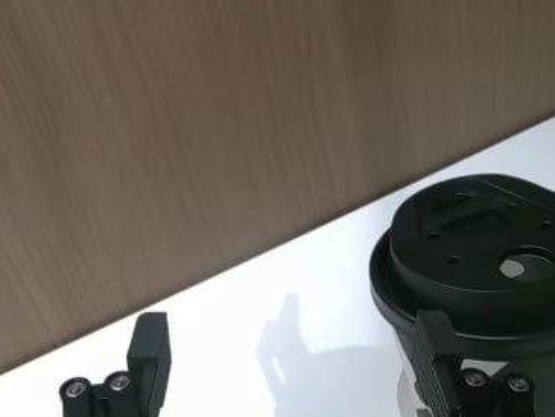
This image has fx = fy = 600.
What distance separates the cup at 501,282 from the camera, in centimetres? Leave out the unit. 19.5
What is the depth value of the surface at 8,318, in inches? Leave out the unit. 14.2
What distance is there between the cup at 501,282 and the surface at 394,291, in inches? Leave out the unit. 1.4
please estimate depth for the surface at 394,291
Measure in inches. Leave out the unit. 8.2
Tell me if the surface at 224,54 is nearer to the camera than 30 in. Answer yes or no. Yes
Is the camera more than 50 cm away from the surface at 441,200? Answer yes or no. No
